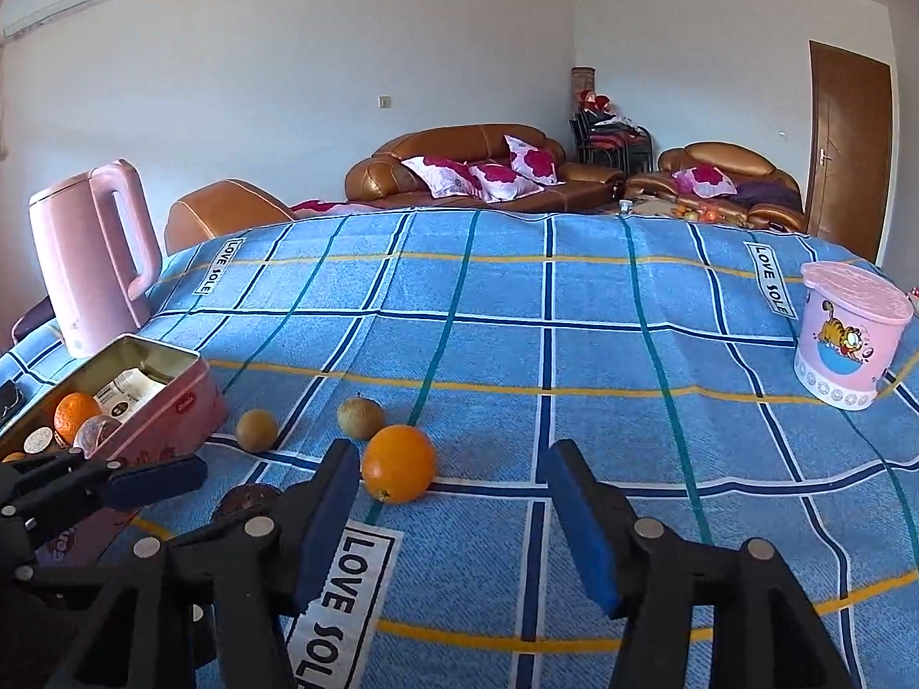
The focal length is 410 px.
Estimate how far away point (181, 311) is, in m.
0.40
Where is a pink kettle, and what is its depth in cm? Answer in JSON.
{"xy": [103, 312], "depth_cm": 34.7}
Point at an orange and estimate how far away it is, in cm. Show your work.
Pixel: (400, 454)
Edge pixels: (398, 424), (398, 503)
Size in pixels = 503 − 424 = 79 px
Real size ≈ 3.7 cm
Depth = focal length × real size ÷ size in pixels = 410 × 3.7 ÷ 79 = 19.2 cm
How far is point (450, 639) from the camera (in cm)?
12.4
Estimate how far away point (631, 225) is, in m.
0.36
